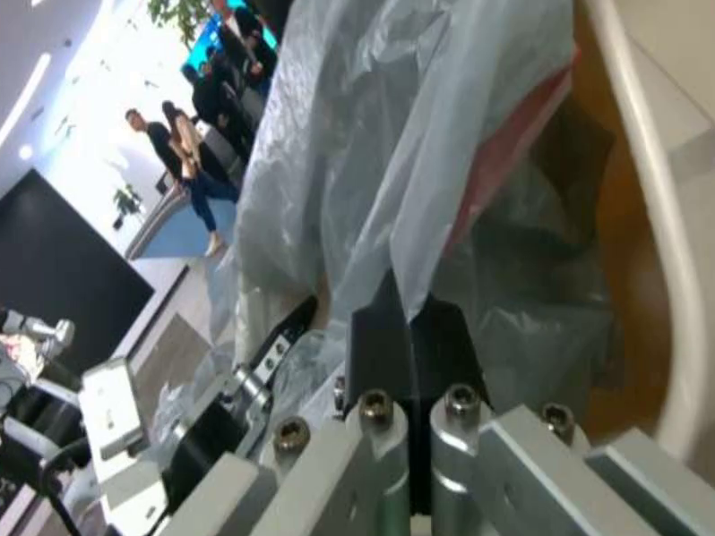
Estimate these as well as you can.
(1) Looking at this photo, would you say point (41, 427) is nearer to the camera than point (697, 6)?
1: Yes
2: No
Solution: 2
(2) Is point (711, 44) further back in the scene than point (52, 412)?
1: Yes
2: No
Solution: 2
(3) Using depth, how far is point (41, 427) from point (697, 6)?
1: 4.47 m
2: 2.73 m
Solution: 2
